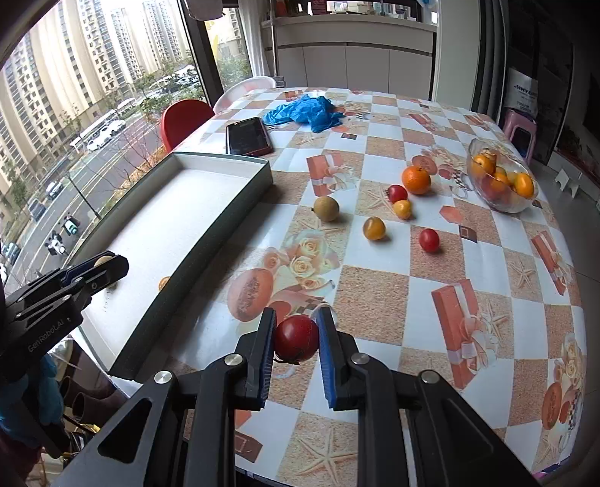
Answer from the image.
how far past point 326,197 is point 340,84, depth-wise
a. 199.3 centimeters b. 112.2 centimeters c. 63.2 centimeters
Answer:
b
Is the camera closer to point 203,329 than to point 428,194?
a. Yes b. No
Answer:
a
Quick check: how far is point 352,104 from point 276,206?
a. 22.6 centimeters b. 107.0 centimeters c. 63.8 centimeters d. 38.0 centimeters
Answer:
d
Report the point-to-point distance between point 203,329 and point 340,84.
a. 84.0 centimeters b. 351.9 centimeters c. 720.3 centimeters d. 171.9 centimeters
Answer:
d
How far would I have to move to get from point 427,133 to point 428,194 in a straight line?
a. 35.8 centimeters b. 20.2 centimeters
Answer:
b
